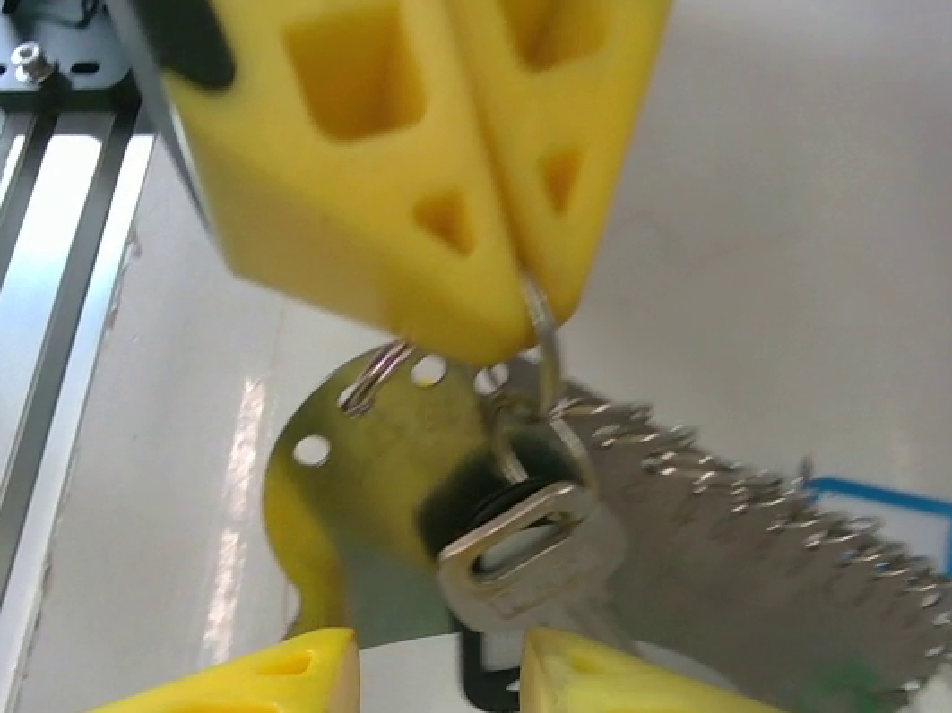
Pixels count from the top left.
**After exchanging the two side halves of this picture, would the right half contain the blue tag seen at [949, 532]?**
No.

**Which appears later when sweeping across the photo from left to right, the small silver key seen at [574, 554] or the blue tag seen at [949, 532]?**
The blue tag.

